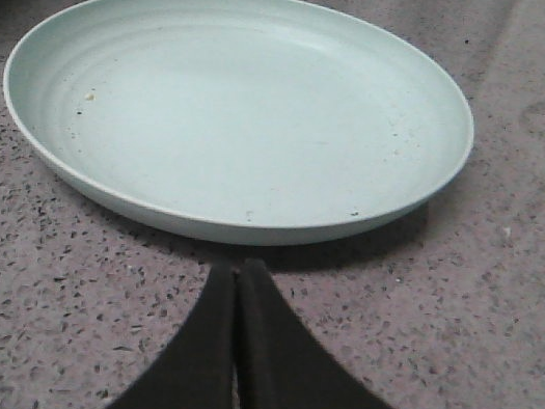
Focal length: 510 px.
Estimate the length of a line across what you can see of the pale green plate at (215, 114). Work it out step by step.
Real size ≈ 18.6 cm
Opposite edges: (5, 86), (470, 148)
Size in the image = sqrt((470 - 5)^2 + (148 - 86)^2) = 469 px
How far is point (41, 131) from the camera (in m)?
0.212
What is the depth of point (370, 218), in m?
0.166
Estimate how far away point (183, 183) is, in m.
0.208
